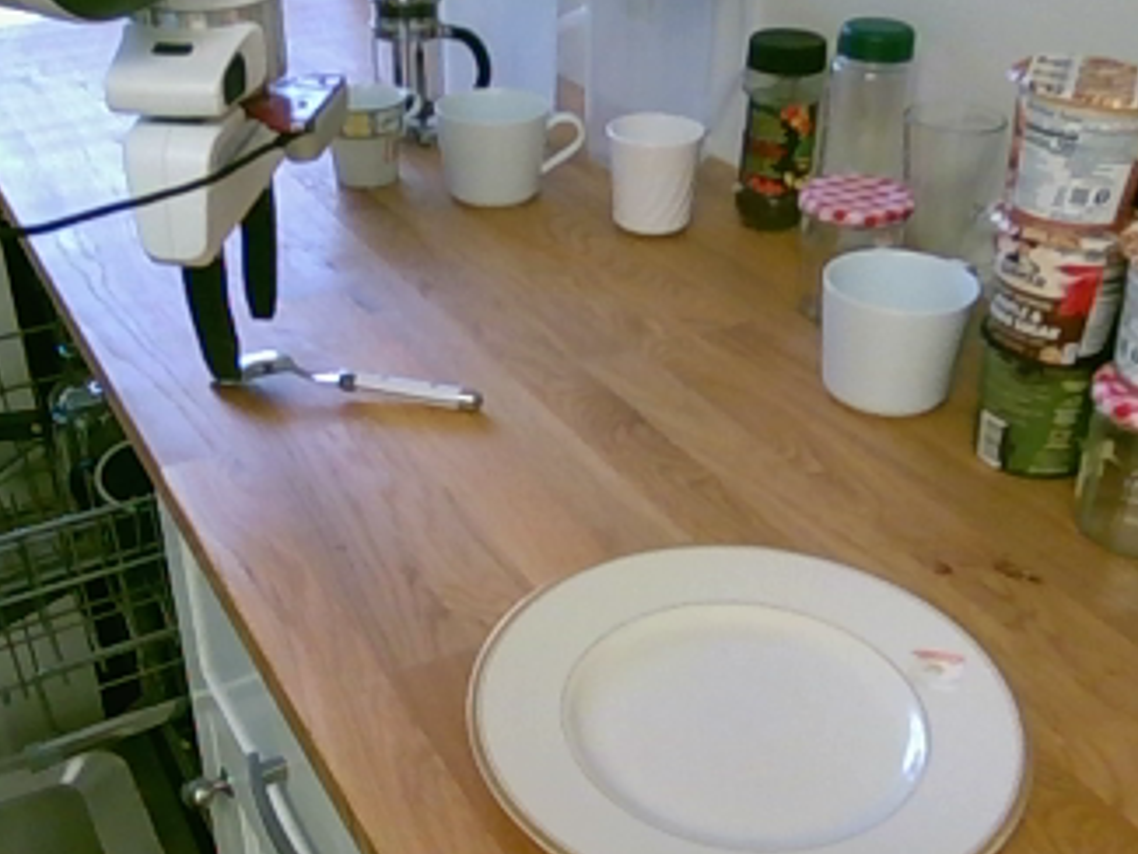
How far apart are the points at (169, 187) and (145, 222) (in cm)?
2.6
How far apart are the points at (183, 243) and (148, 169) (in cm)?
4.2
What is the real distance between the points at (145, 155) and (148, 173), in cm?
0.9
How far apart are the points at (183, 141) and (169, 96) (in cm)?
2.4
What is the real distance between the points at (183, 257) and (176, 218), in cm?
2.3
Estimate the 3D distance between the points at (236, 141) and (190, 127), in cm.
6.9
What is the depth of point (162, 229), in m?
0.73
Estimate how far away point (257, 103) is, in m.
0.77
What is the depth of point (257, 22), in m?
0.74
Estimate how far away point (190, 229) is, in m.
0.72
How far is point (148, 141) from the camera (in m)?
0.71
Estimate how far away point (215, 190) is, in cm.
74.5
